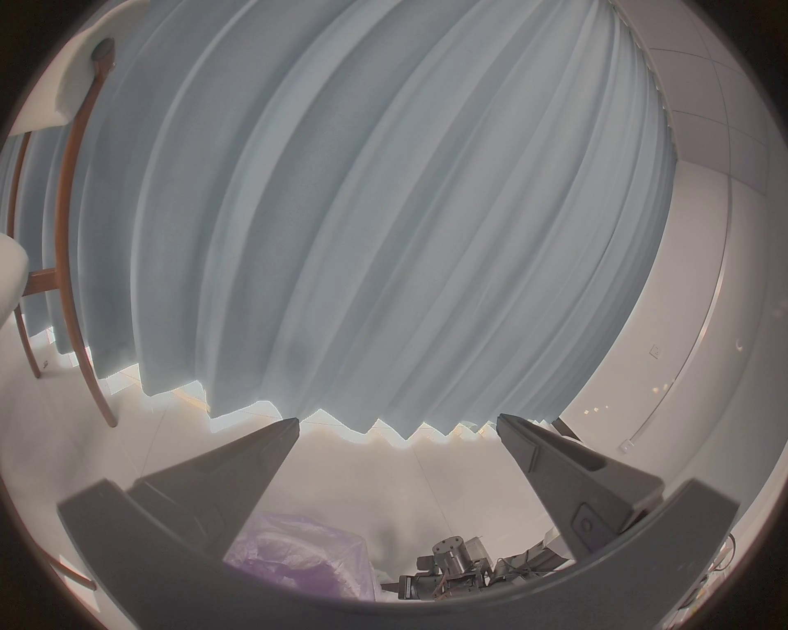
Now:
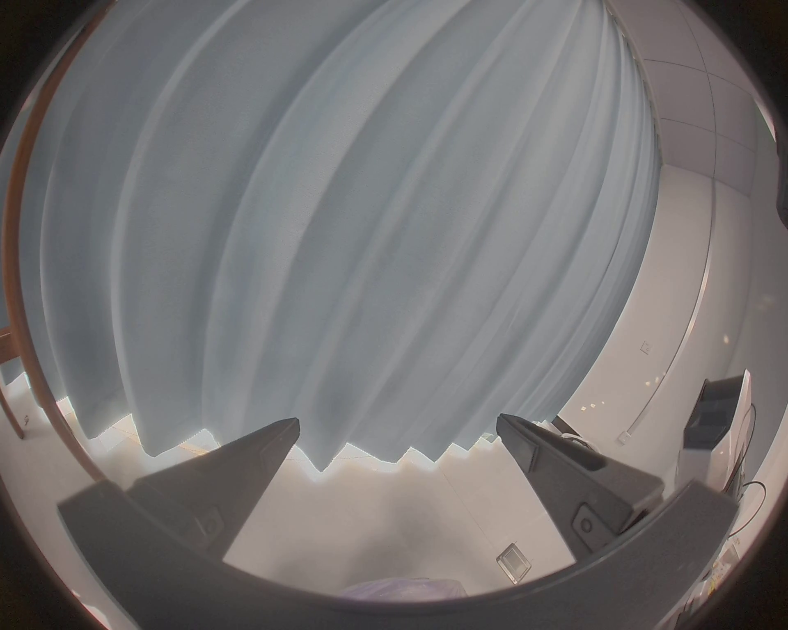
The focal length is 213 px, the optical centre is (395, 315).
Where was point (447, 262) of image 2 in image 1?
[380, 232]
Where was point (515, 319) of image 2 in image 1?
[482, 298]
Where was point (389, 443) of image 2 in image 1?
[357, 412]
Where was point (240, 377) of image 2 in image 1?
[218, 323]
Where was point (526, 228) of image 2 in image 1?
[480, 204]
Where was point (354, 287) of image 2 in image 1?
[310, 257]
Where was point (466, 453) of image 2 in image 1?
[444, 438]
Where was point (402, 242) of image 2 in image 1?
[346, 218]
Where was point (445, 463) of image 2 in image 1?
[419, 444]
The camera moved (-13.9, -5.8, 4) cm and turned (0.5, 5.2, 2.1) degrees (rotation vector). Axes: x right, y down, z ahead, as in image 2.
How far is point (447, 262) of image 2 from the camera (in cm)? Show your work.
Match in image 1: (380, 232)
Lens distortion: small
Corrected for the turn = (380, 232) rotated by (-0.5, -5.2, -2.1) degrees = (357, 234)
Shift in x = 357 - 447 = -90 px
Pixels from centre = 357 - 395 = -38 px
Depth = (focal length * move right - pixels from centre * move ahead) / shift = (213 * (-13.9) - (-38) * 4) / (-90) = (-2960.7 - (-152)) / (-90) = -2808.7 / (-90) = 31.2 cm
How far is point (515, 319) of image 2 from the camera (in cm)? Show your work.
Match in image 1: (482, 298)
Lens distortion: too large to triangulate
Estimated depth: about 51.9 cm
